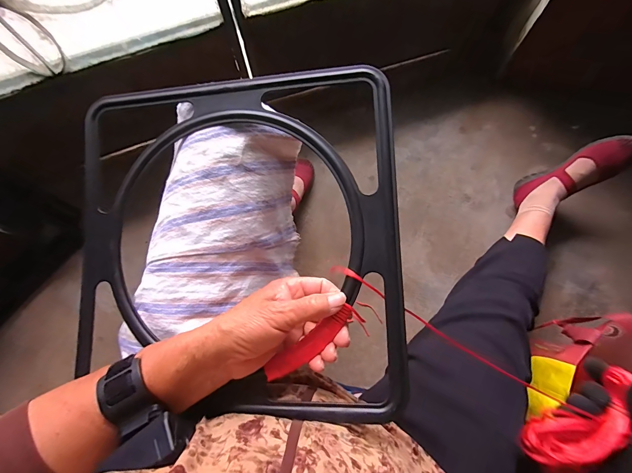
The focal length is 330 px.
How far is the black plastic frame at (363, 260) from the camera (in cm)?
31.9
